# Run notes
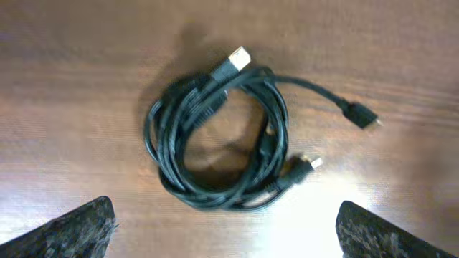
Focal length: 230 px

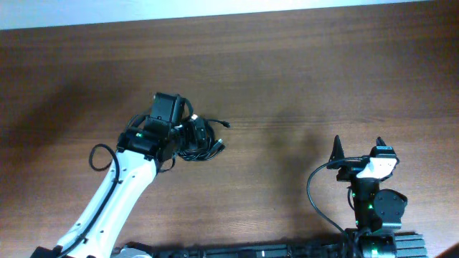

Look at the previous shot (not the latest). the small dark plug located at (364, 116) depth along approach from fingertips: 13 cm
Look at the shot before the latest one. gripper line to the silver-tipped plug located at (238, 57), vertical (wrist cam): up 4 cm
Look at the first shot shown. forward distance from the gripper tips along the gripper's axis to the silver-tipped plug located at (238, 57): 13 cm
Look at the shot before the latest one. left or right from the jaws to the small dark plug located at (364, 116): right
